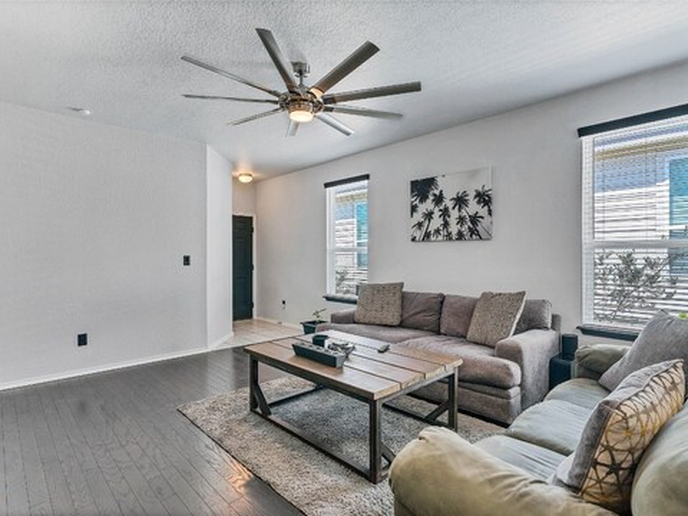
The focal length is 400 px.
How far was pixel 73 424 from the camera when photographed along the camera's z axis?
110 inches

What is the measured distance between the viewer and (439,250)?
455 cm

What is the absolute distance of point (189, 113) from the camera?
3.86 metres

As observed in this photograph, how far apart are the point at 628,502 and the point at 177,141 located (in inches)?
196

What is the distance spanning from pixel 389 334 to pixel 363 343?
75cm

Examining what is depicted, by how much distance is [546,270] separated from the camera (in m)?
3.73

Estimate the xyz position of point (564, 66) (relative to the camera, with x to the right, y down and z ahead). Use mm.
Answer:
(1626, -1417, 2988)

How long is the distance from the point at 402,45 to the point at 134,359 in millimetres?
4092

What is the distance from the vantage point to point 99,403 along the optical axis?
3210mm

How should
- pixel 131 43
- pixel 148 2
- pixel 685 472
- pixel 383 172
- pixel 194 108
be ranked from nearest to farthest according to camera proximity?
pixel 685 472
pixel 148 2
pixel 131 43
pixel 194 108
pixel 383 172

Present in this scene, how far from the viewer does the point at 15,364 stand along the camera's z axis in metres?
3.62

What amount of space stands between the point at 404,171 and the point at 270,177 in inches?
113

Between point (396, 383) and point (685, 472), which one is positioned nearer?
point (685, 472)

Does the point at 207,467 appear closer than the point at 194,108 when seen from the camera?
Yes

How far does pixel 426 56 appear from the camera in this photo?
277 cm

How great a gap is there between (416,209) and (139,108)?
3.08m

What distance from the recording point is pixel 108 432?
2.70 m

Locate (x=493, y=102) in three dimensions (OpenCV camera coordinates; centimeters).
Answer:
(137, -143, 368)

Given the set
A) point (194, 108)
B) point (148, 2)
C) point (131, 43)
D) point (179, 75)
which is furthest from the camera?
point (194, 108)

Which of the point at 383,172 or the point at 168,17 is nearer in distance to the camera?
the point at 168,17

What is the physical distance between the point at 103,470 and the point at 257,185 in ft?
18.5

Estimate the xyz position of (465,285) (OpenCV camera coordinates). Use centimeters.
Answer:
(131, 30, 434)

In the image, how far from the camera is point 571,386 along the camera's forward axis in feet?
7.73
